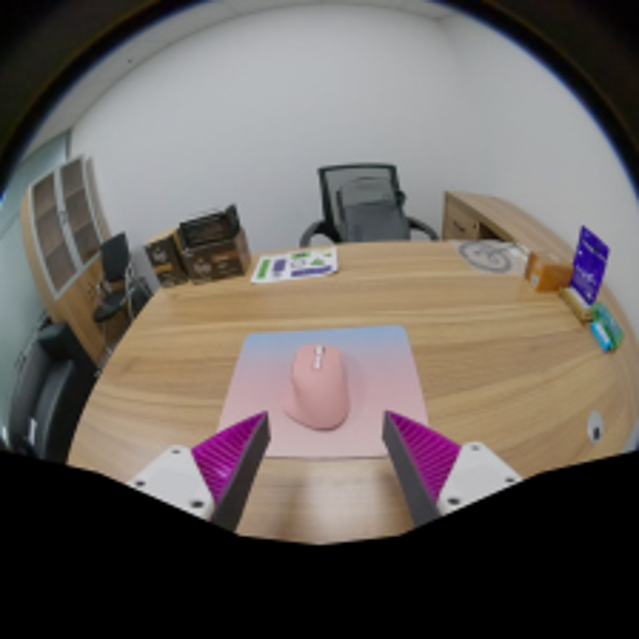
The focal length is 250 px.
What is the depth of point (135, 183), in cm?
141.5
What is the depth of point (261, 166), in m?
1.458
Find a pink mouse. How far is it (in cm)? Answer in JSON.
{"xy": [315, 395], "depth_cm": 27.4}
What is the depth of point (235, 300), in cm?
51.2
